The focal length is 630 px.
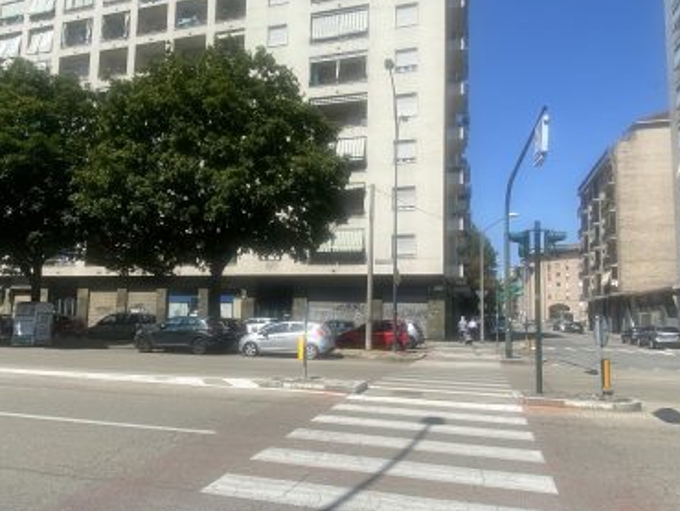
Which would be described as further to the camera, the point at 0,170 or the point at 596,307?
the point at 596,307

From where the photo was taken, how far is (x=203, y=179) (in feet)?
76.0

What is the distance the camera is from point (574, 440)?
812 cm

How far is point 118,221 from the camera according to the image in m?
24.5

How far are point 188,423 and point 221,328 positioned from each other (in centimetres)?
1725

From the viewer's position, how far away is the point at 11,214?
27.8 m

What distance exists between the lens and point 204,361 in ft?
66.5

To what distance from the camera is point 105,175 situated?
23.4 metres

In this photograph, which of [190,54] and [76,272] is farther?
[76,272]

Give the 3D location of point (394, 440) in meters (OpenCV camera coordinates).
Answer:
(0.66, 2.28, 7.75)

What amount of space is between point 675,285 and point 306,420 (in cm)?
4484

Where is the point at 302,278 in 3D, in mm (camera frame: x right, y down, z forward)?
(-2307, 1422, 38478)

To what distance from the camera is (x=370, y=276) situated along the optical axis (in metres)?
25.0

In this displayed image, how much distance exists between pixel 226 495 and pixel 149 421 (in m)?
3.70

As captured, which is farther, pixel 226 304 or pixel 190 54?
pixel 226 304

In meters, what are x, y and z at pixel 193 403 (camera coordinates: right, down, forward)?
(-2.45, 2.48, 10.51)

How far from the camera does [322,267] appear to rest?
122 ft

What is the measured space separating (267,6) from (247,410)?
3523 cm

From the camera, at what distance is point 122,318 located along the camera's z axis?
34.5 m

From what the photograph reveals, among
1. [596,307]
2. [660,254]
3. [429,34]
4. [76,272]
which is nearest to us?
[429,34]

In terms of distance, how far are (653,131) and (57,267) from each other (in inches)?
2056

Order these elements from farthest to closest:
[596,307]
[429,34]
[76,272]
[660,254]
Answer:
[596,307], [660,254], [76,272], [429,34]

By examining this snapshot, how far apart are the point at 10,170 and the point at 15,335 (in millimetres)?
7169
